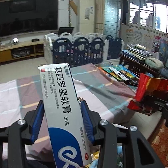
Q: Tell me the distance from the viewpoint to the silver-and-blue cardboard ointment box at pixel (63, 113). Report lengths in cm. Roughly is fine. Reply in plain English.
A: From the viewpoint of this photo, the silver-and-blue cardboard ointment box at pixel (63, 113) is 10 centimeters away.
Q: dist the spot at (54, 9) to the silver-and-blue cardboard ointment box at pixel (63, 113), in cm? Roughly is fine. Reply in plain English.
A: The real-world distance between the spot at (54, 9) and the silver-and-blue cardboard ointment box at pixel (63, 113) is approximately 299 centimeters.
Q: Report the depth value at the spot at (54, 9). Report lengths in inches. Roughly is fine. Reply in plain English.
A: The spot at (54, 9) lies at roughly 85 inches from the camera.
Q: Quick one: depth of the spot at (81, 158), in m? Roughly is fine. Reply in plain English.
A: Looking through the camera, the spot at (81, 158) is about 0.09 meters away.
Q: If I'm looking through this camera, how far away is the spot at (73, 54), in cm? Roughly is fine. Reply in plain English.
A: The spot at (73, 54) sits 182 centimeters from the camera.
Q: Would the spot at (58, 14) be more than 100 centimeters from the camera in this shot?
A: Yes.
